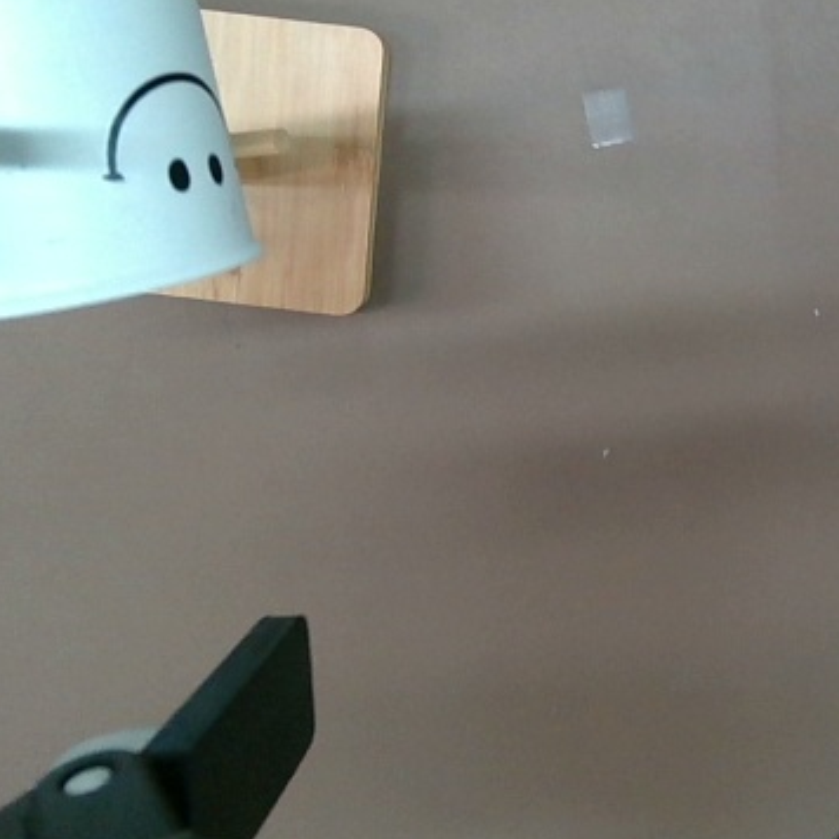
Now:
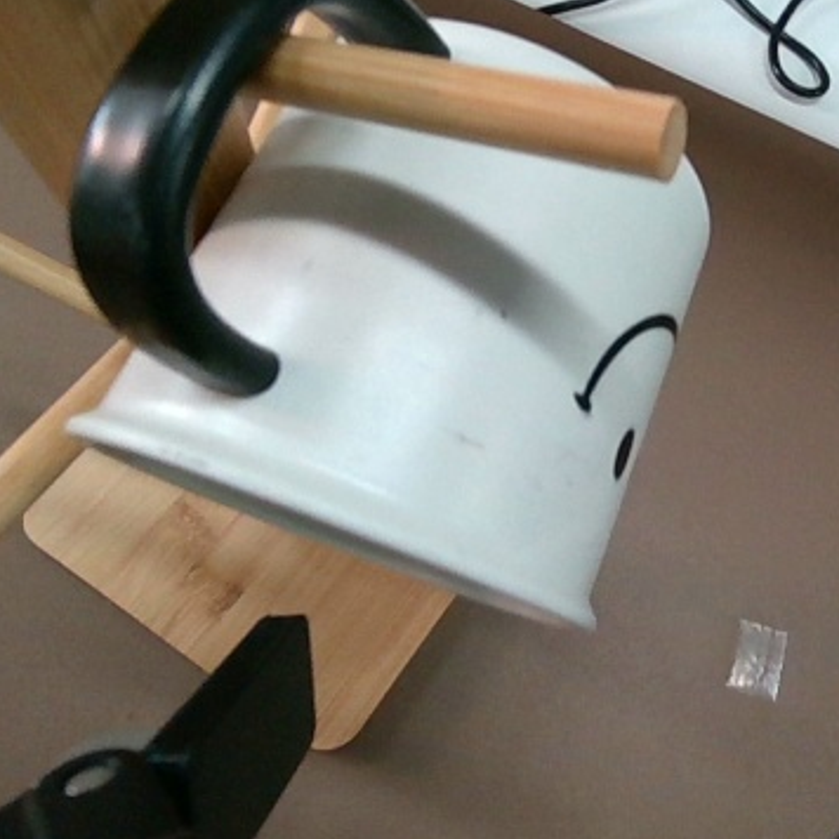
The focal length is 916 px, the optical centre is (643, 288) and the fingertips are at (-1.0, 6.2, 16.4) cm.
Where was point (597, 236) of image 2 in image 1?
[47, 82]
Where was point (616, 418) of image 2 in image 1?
[153, 164]
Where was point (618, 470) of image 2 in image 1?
[182, 185]
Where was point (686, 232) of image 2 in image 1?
[116, 26]
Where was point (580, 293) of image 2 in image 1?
[61, 123]
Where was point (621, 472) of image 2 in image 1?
[186, 184]
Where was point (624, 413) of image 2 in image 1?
[160, 157]
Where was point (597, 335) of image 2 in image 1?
[93, 137]
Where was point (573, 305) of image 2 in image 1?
[61, 133]
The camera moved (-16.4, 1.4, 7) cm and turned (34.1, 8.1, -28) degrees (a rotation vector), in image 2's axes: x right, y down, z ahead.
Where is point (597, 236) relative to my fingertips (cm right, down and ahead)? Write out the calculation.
Same point in image 1: (47, 82)
Lens distortion: small
With the camera's turn undone = (47, 82) rotated by (-34.1, -8.1, 28) degrees = (-71, 316)
Parallax in x = -71 − 597 = -668 px
Pixels from centre = -71 − 643 = -714 px
Depth = (focal length × move right − pixels from centre × move ahead) / parallax = (916 × (-16.4) − (-714) × 7) / (-668) = (-15022.4 − (-4998)) / (-668) = -10024.4 / (-668) = 15.0 cm
Right of the camera = (x − centre x) × depth / focal length = (597 − 643) × 15.0 / 916 = -0.8 cm
Down from the camera = (y − centre y) × depth / focal length = (236 − 288) × 15.0 / 916 = -0.9 cm
Offset = (right, down, depth) − fingertips = (-0.8, -0.9, 15.0) − (-1.0, 6.2, 16.4) = (0.2, -7.1, -1.4) cm
Would the fingertips close on that exact spot? no
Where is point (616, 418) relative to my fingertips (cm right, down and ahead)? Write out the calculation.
Same point in image 1: (153, 164)
Lens distortion: small
With the camera's turn undone = (153, 164) rotated by (-34.1, -8.1, 28) degrees = (-46, 439)
Parallax in x = -46 − 616 = -662 px
Pixels from centre = -46 − 643 = -689 px
Depth = (focal length × move right − pixels from centre × move ahead) / parallax = (916 × (-16.4) − (-689) × 7) / (-662) = (-15022.4 − (-4823)) / (-662) = -10199.4 / (-662) = 15.4 cm
Right of the camera = (x − centre x) × depth / focal length = (616 − 643) × 15.4 / 916 = -0.5 cm
Down from the camera = (y − centre y) × depth / focal length = (418 − 288) × 15.4 / 916 = 2.2 cm
Offset = (right, down, depth) − fingertips = (-0.5, 2.2, 15.4) − (-1.0, 6.2, 16.4) = (0.5, -4.0, -1.0) cm
Would the fingertips close on that exact spot? no
